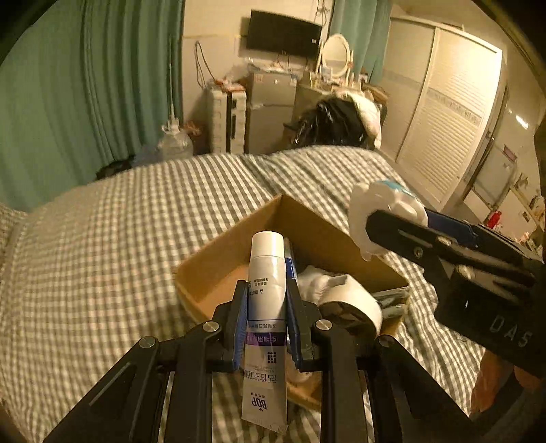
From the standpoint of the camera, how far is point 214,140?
152.5cm

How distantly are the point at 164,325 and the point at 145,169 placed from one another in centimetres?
37.6

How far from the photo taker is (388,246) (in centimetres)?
9.3

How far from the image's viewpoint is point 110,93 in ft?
3.745

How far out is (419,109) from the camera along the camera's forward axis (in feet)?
4.876

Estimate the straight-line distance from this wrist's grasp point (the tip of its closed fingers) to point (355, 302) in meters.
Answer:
0.115

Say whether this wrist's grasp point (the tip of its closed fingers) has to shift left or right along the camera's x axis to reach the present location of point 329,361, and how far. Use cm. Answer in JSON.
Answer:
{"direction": "right", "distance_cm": 2.0}

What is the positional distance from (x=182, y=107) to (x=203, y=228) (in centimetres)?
180.0

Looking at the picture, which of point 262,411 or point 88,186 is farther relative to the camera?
point 88,186

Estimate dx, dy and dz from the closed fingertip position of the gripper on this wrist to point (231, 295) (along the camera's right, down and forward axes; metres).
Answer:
(-0.046, 0.051, 0.148)

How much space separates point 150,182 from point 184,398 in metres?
0.454

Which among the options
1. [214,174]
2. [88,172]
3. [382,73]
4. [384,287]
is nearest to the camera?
[384,287]

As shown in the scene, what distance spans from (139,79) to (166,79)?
0.255m

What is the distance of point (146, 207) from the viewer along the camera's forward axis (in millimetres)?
355

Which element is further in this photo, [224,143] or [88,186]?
[224,143]

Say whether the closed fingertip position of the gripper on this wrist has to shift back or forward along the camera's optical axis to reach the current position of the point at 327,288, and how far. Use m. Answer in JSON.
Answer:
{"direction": "forward", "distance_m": 0.107}

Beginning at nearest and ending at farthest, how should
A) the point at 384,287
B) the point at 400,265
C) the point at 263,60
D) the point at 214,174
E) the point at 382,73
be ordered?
the point at 384,287 < the point at 400,265 < the point at 214,174 < the point at 263,60 < the point at 382,73

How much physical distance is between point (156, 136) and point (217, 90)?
78.4 cm

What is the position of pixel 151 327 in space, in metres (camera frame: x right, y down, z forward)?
(-0.155, 0.130, 0.237)

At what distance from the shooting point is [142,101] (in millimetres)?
1355

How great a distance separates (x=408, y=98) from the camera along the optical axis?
61.23 inches

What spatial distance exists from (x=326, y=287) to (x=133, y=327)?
267 millimetres

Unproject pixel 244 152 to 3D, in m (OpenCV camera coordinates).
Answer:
(-0.178, -0.714, 1.751)

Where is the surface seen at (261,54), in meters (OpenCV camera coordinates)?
(-0.032, -1.628, 1.387)

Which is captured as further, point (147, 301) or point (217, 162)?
point (217, 162)

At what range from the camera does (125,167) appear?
152.4 centimetres

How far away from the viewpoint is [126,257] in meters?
0.291
